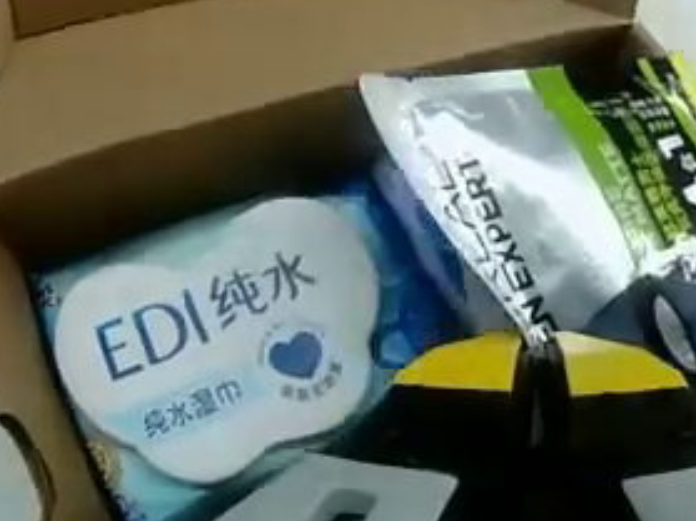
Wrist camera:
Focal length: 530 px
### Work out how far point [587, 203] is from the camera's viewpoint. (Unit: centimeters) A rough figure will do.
14 centimeters from the camera.

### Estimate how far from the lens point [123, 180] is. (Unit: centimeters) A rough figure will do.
Roughly 16 centimeters.

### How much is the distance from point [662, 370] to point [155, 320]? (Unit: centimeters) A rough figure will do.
roughly 14 centimeters

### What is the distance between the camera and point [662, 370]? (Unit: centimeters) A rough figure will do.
9 centimeters, roughly.

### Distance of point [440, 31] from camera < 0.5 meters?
Yes.

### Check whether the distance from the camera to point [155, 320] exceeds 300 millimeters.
No.

